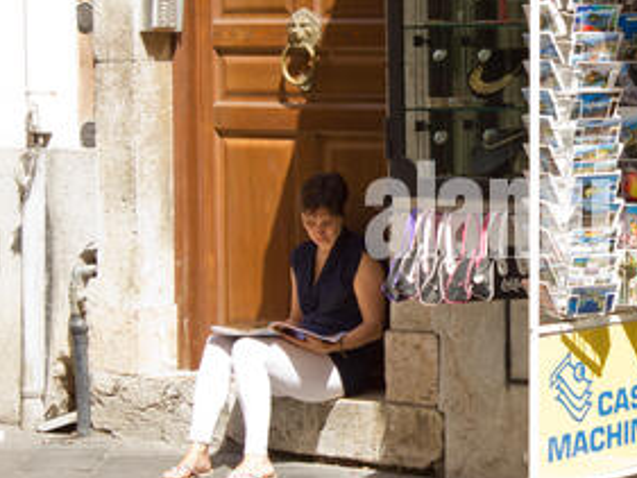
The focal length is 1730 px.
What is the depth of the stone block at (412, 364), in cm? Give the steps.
Edges: (412, 332), (412, 404)
Physical size ≈ 31.0 cm
Size in the image = 404 − 332 = 72 px
Depth = focal length × physical size / size in the image = 1730 × 31.0 / 72 = 744.9 cm
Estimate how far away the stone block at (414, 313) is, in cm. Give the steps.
Edges: (389, 313), (438, 317)
Physical size ≈ 20.6 cm
Size in the image = √((438 − 389)² + (317 − 313)²) = 49 px
Depth = focal length × physical size / size in the image = 1730 × 20.6 / 49 = 727.3 cm
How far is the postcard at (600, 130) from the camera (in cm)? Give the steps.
Edges: (574, 131), (621, 131)
Physical size ≈ 16.5 cm
Size in the image = 621 − 574 = 47 px
Depth = focal length × physical size / size in the image = 1730 × 16.5 / 47 = 607.3 cm
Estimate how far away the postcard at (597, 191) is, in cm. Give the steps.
Edges: (576, 191), (619, 191)
Physical size ≈ 15.2 cm
Size in the image = 619 − 576 = 43 px
Depth = focal length × physical size / size in the image = 1730 × 15.2 / 43 = 611.5 cm
